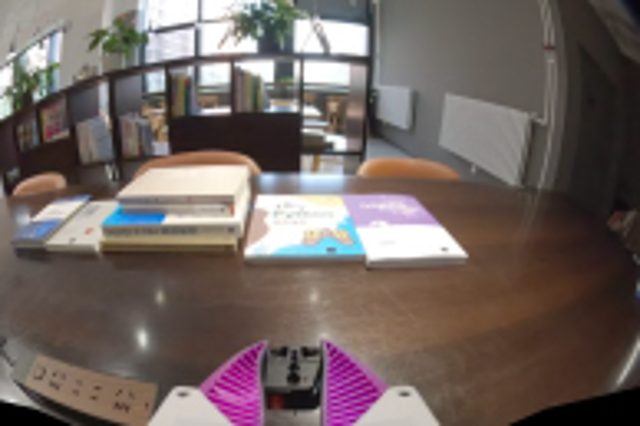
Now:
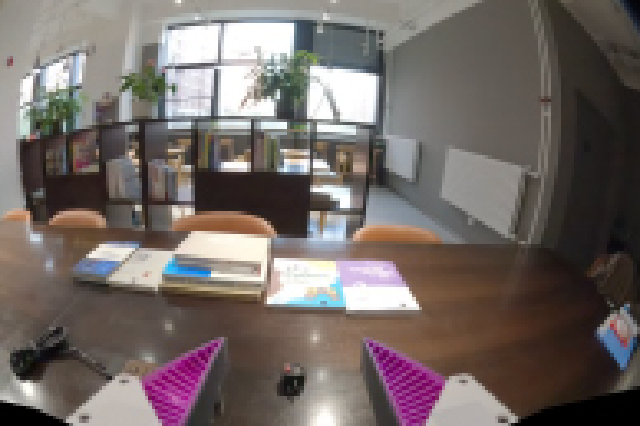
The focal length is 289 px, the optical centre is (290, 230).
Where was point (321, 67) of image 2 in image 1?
[306, 20]
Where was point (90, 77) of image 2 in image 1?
[68, 53]
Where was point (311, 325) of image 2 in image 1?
[315, 285]
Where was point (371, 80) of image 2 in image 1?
[359, 31]
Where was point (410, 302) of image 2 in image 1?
[452, 245]
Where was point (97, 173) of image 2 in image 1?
[67, 138]
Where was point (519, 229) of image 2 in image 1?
[527, 179]
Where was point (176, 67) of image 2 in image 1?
[155, 31]
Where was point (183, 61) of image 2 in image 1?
[161, 24]
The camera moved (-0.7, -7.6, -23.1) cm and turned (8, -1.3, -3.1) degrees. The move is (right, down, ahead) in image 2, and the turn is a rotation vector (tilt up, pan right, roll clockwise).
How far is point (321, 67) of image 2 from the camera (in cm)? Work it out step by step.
In image 1: (306, 20)
Lens distortion: too large to triangulate
Depth: about 563.3 cm
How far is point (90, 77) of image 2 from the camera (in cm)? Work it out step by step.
In image 1: (68, 53)
Lens distortion: too large to triangulate
Depth: about 485.1 cm
